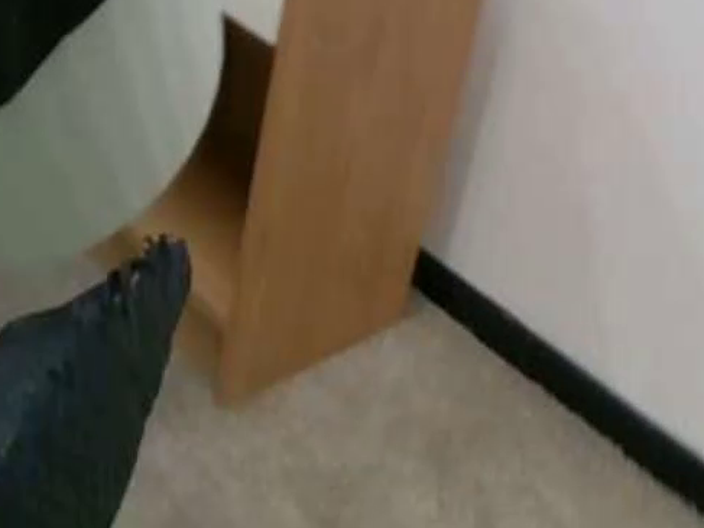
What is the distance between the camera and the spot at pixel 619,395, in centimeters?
About 85.0 cm.

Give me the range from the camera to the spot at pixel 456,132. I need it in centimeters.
About 95.8 cm.

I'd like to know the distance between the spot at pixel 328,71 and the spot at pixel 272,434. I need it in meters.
About 0.271 m.

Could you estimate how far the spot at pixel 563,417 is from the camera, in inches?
About 34.4 in.

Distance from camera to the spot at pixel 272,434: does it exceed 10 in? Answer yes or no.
Yes.

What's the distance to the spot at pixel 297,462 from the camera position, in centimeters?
About 68.9 cm.

